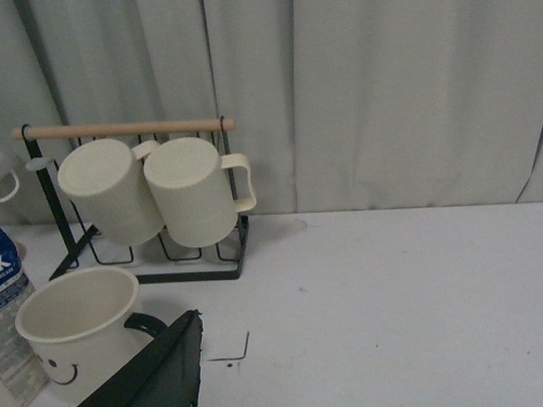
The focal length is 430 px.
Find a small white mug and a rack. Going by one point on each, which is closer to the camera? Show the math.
Small white mug: at (101, 175), depth: about 41.9 cm
Rack: at (214, 129), depth: about 48.2 cm
Compare the depths: 41.9 < 48.2
Closer: small white mug
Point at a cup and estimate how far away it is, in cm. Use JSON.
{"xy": [77, 319], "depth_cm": 40.5}
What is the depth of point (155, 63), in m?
0.49
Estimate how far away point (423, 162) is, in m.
0.60
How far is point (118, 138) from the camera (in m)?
0.50
